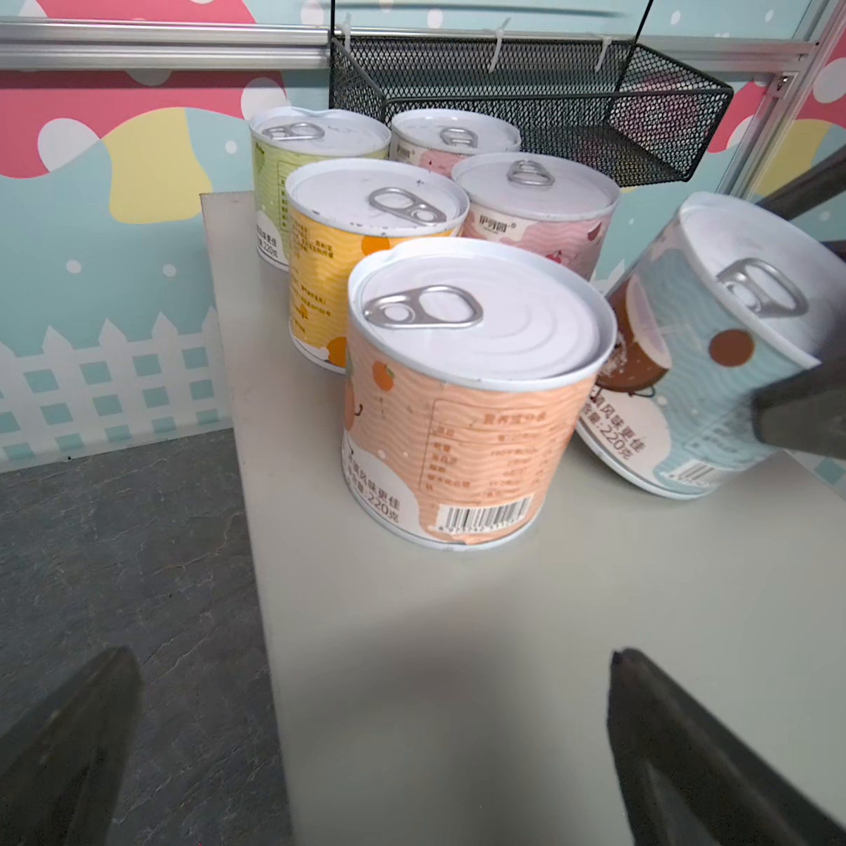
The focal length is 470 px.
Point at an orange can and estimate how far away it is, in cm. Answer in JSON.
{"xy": [460, 395], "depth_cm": 11.2}
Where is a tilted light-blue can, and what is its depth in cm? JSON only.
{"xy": [708, 343], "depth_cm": 12.9}
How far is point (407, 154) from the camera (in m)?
0.26
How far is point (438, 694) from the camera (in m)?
0.12
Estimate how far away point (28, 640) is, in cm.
45.3
